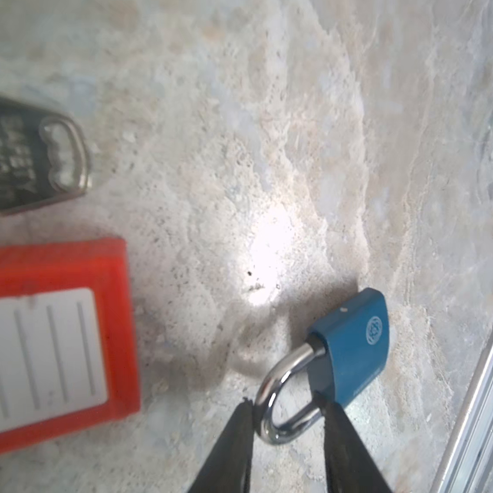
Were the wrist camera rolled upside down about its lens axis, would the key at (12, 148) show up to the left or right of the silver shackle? right
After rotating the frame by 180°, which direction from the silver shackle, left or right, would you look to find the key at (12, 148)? right
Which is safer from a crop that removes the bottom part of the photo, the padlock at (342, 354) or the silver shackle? the padlock
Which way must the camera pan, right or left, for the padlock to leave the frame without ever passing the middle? left
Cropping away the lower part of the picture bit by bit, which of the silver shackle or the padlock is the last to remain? the padlock
